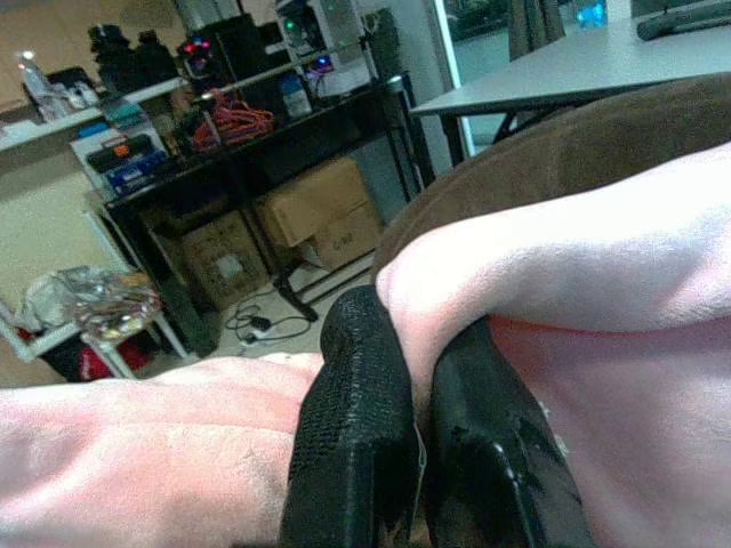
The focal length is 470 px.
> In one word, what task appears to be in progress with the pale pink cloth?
Folding
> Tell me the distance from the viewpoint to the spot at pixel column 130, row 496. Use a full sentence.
The distance from the camera to the spot at pixel column 130, row 496 comes out to 12.0 centimeters.
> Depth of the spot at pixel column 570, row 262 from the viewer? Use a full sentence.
The spot at pixel column 570, row 262 is at a depth of 7.1 centimeters.
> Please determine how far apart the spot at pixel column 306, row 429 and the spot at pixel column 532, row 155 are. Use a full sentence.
The spot at pixel column 532, row 155 lies at a distance from the spot at pixel column 306, row 429 of about 68.8 centimeters.
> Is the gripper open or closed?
Closed on the cloth
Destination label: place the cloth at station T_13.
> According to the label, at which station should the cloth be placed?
The cloth should be placed at station T_13.
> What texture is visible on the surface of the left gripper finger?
The left finger has a fine, mesh-like textured surface.
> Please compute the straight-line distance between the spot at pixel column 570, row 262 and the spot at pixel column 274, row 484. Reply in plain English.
Straight-line distance, the spot at pixel column 570, row 262 to the spot at pixel column 274, row 484: 9.3 centimeters.
